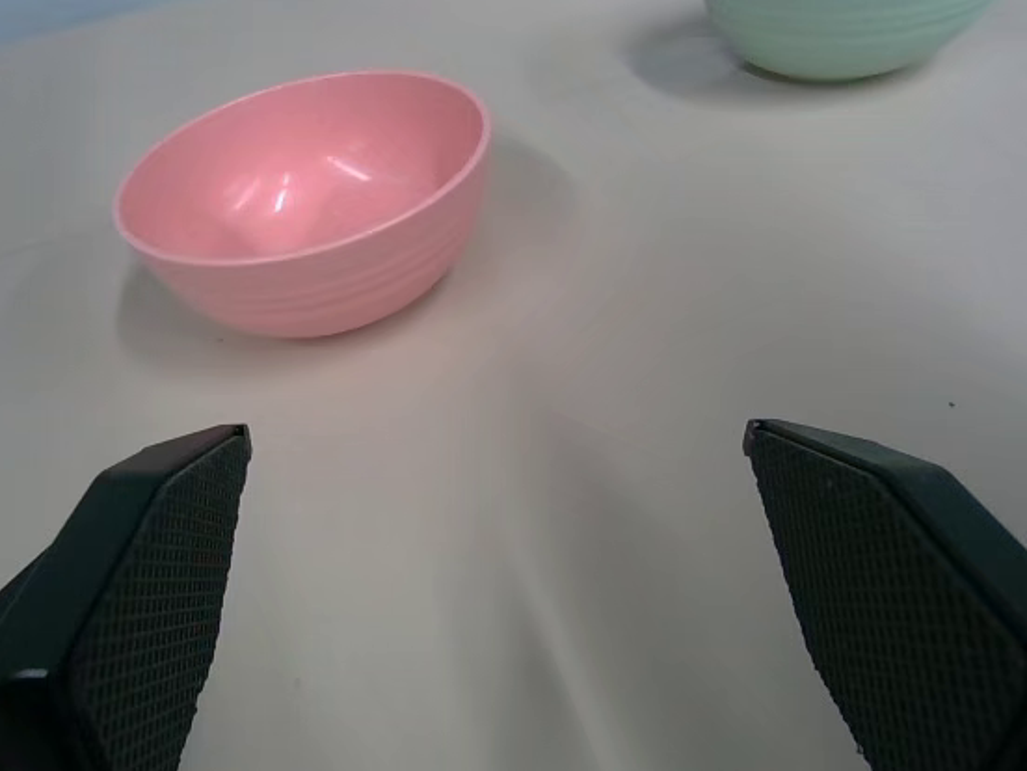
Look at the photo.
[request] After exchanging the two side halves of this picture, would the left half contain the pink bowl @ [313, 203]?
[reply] no
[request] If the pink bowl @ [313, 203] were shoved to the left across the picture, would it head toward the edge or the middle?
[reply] the edge
